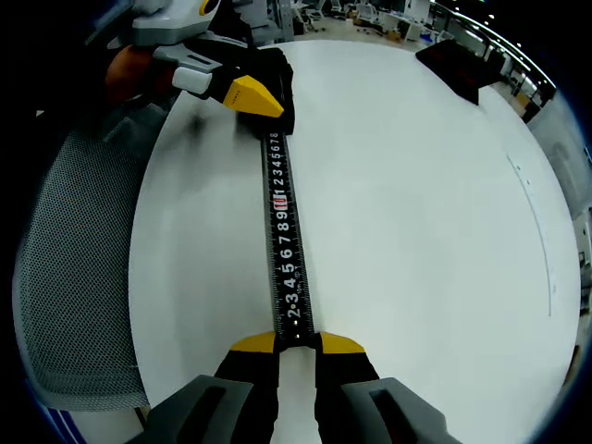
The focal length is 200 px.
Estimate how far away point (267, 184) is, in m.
0.139
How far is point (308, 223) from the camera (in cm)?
15.0
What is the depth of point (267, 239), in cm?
13.3
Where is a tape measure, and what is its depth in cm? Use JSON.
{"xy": [290, 298], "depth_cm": 11.1}
